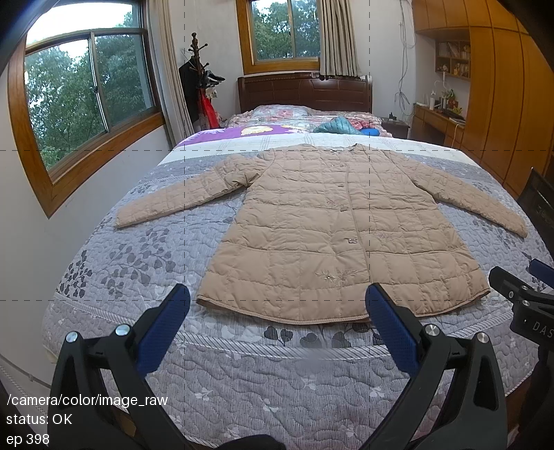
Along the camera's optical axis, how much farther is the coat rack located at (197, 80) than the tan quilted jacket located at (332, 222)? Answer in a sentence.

Depth difference is 56.9 in.

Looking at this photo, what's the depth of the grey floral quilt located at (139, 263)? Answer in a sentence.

It's roughly 14.9 in from the lens.

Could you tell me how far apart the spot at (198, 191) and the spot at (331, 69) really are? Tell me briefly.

Around 107.2 in.

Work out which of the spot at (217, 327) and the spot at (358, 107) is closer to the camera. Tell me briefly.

Closer: the spot at (217, 327)

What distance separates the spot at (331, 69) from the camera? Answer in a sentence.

I'd estimate 85.2 in.

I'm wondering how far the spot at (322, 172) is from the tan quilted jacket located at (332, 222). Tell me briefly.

About 7.8 in apart.

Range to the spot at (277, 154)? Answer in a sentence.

It's about 25.1 in away.

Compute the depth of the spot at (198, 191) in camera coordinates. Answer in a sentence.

I'd estimate 21.2 in.

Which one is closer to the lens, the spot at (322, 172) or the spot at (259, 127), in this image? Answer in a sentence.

The closer one is the spot at (322, 172).

